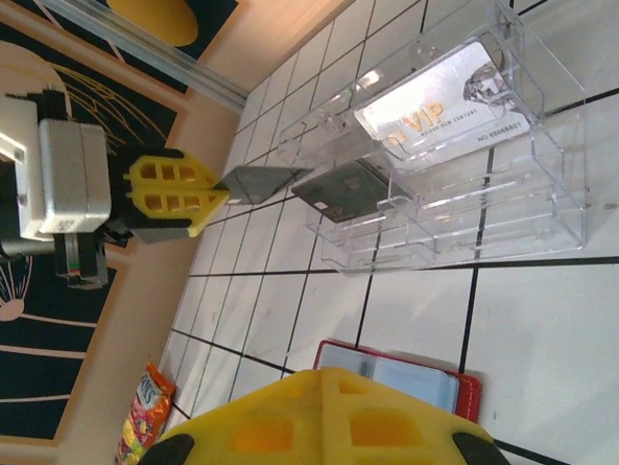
quick check: the spot at pixel (152, 402) or the grey card seen at (256, 181) closer to cam? Answer: grey card seen at (256, 181)
quick check: the spot at pixel (613, 134) or the spot at pixel (163, 82) closer to cam? Answer: spot at pixel (613, 134)
quick check: the spot at pixel (211, 288) or the spot at pixel (259, 442) closer to cam? Answer: spot at pixel (259, 442)
